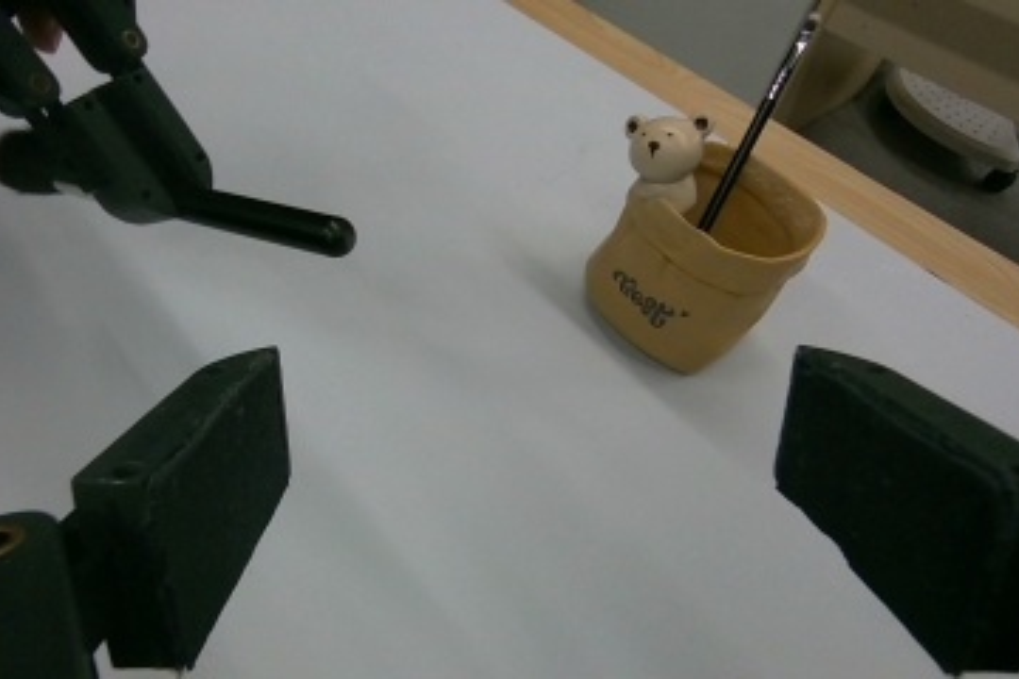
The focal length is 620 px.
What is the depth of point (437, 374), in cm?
27.3
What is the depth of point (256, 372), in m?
0.085
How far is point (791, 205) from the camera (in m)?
0.263
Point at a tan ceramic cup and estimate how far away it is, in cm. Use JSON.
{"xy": [683, 284], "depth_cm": 25.0}
